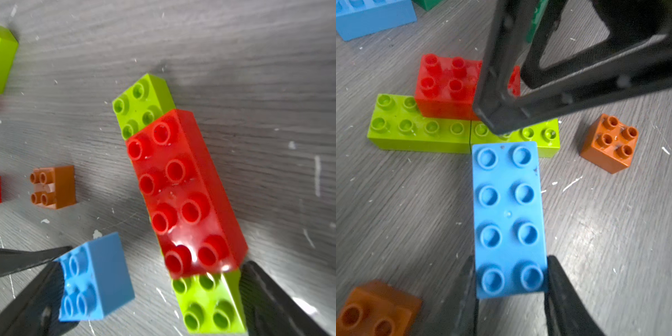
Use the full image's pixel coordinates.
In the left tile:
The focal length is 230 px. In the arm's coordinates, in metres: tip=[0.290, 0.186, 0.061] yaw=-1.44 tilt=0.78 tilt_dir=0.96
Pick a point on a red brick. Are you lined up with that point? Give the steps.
Red brick: at (180, 194)
Going straight down, the gripper lands at: (172, 260)
Error right in the picture ≈ 0.002 m
Error up in the picture ≈ 0.028 m
Picture right, in the arm's axes = (cos(yaw), sin(yaw)) = (cos(-1.44), sin(-1.44)) = (0.130, -0.991)
Picture up, in the arm's axes = (-sin(yaw), cos(yaw)) = (0.991, 0.130)
Move = error right × picture right + error up × picture up = 0.002 × (0.130, -0.991) + 0.028 × (0.991, 0.130) = (0.028, 0.002) m
New position = tip + move = (0.290, 0.186) + (0.028, 0.002) = (0.318, 0.188) m
Length of the move = √(0.028² + 0.002²) = 0.028 m
Lined up (within 0.02 m)? 0.028 ≥ 0.02, so no
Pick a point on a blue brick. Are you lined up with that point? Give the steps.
Blue brick: at (95, 278)
Going straight down, the gripper lands at: (172, 260)
Error right in the picture ≈ -0.030 m
Error up in the picture ≈ -0.009 m
Picture right, in the arm's axes = (cos(yaw), sin(yaw)) = (cos(-1.44), sin(-1.44)) = (0.130, -0.991)
Picture up, in the arm's axes = (-sin(yaw), cos(yaw)) = (0.991, 0.130)
Move = error right × picture right + error up × picture up = -0.030 × (0.130, -0.991) + (-0.009) × (0.991, 0.130) = (-0.013, 0.029) m
New position = tip + move = (0.290, 0.186) + (-0.013, 0.029) = (0.277, 0.215) m
Length of the move = √((-0.013)² + 0.029²) = 0.032 m
Lined up (within 0.02 m)? 0.032 ≥ 0.02, so no
